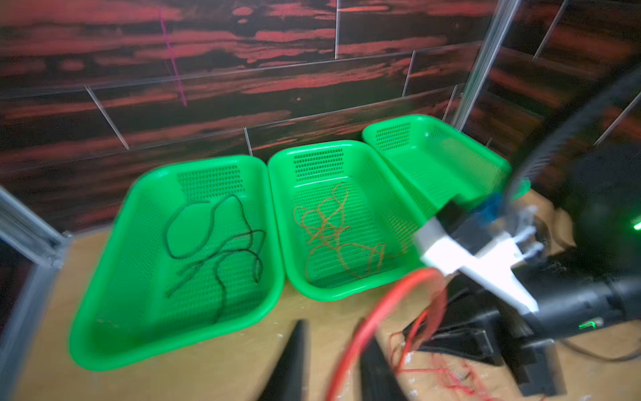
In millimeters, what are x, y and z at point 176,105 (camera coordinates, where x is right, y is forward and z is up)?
(-303, 439, 180)

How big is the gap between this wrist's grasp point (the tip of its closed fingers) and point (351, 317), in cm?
33.2

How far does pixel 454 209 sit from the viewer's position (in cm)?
16.6

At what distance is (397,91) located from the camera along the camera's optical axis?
64.2 cm

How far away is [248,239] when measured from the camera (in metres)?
0.489

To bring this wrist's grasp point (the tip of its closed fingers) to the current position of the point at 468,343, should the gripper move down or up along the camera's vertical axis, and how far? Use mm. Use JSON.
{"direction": "down", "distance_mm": 74}

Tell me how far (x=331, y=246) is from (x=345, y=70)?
387 millimetres

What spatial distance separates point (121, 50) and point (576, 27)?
921 mm

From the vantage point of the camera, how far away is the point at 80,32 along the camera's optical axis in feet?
1.098

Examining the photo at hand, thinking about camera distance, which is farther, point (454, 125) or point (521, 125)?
point (454, 125)

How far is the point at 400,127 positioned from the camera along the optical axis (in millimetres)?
699

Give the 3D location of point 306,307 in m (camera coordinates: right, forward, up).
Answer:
(-0.043, 0.405, -0.174)

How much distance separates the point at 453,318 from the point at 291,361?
19.6 centimetres

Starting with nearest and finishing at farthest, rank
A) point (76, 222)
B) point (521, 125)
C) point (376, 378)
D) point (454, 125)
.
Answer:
point (376, 378), point (76, 222), point (521, 125), point (454, 125)

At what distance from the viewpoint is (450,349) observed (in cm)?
21.6

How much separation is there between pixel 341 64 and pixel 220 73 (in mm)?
263

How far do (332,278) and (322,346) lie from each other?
10.8 centimetres

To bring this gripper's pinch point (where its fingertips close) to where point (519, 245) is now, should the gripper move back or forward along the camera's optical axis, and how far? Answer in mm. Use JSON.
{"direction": "forward", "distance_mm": 82}

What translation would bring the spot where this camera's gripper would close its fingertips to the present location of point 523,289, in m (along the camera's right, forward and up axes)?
(0.158, 0.089, -0.014)

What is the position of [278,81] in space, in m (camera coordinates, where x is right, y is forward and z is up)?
(-0.113, 0.489, 0.250)

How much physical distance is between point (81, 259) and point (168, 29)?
0.457 meters

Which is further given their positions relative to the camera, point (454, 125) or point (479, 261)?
point (454, 125)

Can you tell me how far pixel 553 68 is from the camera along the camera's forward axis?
22.29 inches

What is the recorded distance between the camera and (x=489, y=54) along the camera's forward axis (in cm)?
67.7

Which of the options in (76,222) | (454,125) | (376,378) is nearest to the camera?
(376,378)

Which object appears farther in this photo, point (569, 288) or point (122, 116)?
point (122, 116)

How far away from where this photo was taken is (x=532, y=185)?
67.6 cm
